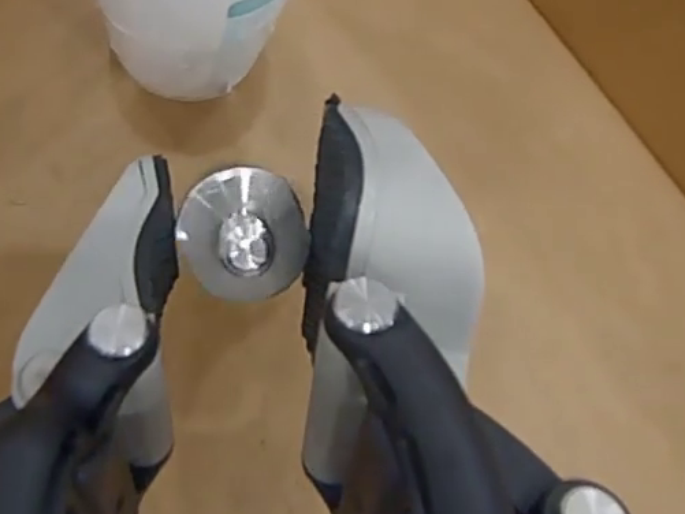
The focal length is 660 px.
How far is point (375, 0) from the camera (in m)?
0.178
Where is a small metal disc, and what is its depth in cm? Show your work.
Position in the image: (244, 228)
Edge pixels: (217, 171), (268, 296)
Apparent span = √((268 − 217)² + (296 − 171)²) = 135 px
True span ≈ 2.5 cm
Depth = focal length × true span / apparent span = 660 × 2.5 / 135 = 12.2 cm
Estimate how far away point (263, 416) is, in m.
0.165
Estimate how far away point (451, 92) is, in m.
0.178
